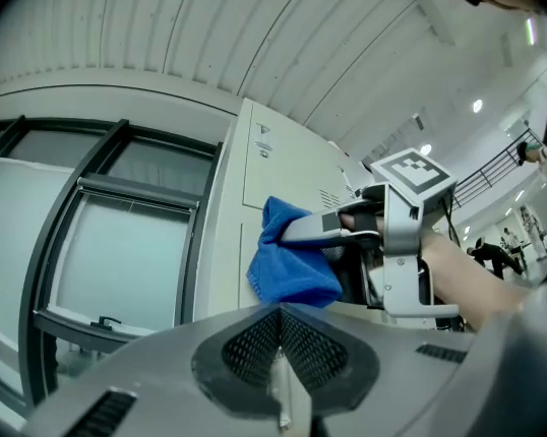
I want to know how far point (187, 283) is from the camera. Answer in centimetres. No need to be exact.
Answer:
72 cm
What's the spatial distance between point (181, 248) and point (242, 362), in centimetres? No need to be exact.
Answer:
93 cm
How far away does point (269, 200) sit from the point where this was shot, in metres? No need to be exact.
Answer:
0.20 m
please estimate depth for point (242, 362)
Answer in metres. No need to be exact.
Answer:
0.06 m
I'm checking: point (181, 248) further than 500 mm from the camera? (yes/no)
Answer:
yes
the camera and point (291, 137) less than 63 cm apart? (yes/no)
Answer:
yes
